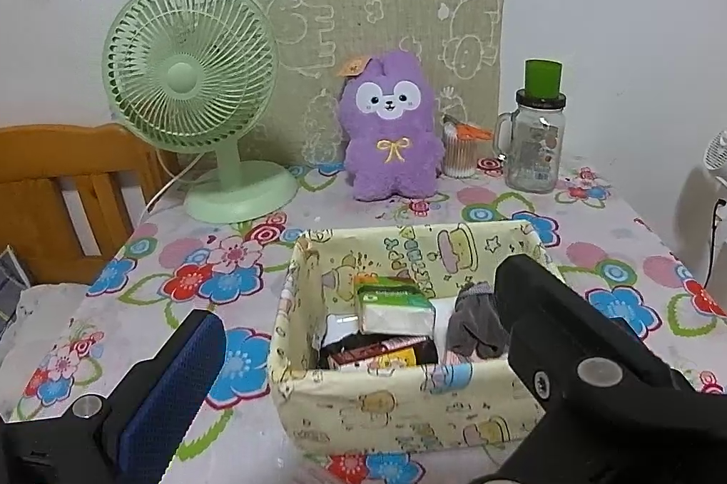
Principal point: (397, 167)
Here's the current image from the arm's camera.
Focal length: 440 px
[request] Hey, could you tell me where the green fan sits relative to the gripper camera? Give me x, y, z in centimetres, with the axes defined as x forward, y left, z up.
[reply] (41.2, 23.1, 14.6)
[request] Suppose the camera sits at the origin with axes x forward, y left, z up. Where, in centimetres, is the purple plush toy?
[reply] (59.0, 2.5, 10.6)
